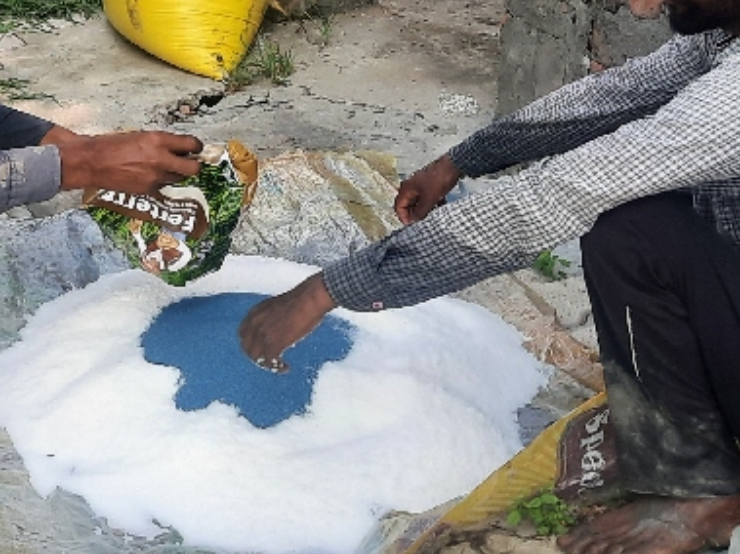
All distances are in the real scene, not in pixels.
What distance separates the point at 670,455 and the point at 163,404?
0.82 metres

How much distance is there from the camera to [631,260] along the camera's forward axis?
94.2 inches

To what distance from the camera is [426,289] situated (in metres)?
2.32

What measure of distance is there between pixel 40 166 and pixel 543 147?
93cm

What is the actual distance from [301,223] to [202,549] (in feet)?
3.84

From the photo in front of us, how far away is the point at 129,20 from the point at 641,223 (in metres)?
2.44

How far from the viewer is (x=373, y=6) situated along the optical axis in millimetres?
4936

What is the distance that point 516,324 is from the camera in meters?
3.03

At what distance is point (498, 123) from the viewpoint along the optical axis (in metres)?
2.87

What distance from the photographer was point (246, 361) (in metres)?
2.60

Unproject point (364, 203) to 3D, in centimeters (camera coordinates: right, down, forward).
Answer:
(-2, -17, 346)

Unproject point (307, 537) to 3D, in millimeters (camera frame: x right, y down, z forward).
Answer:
(-101, 401, 2396)

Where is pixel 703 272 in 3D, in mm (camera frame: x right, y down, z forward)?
(485, -10, 2364)

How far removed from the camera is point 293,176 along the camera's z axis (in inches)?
138

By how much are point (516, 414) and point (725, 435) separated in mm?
398

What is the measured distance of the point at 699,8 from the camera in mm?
2425

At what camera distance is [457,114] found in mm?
4152

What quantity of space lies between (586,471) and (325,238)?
98 cm
